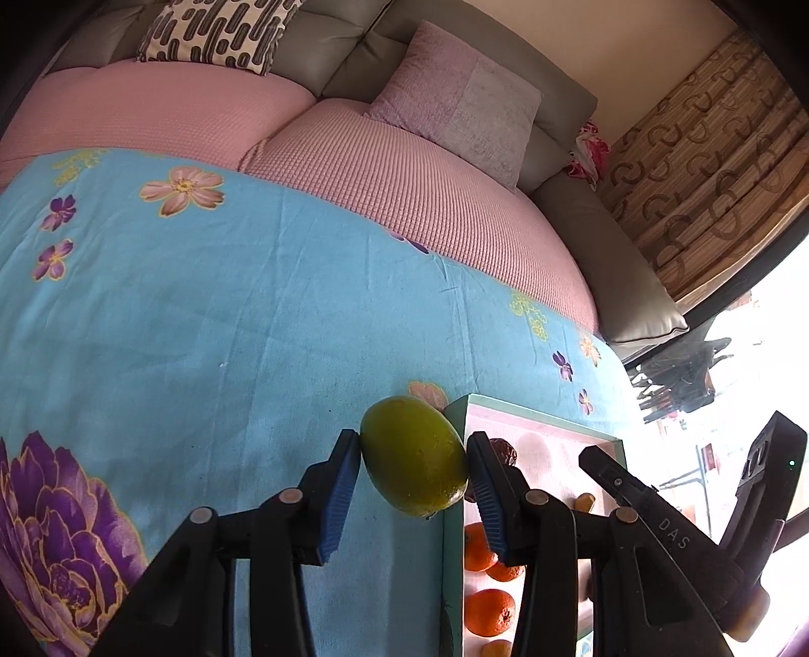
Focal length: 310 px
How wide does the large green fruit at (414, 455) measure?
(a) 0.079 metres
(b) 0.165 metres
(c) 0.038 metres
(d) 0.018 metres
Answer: c
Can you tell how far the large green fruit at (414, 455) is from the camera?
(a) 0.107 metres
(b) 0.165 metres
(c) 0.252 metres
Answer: a
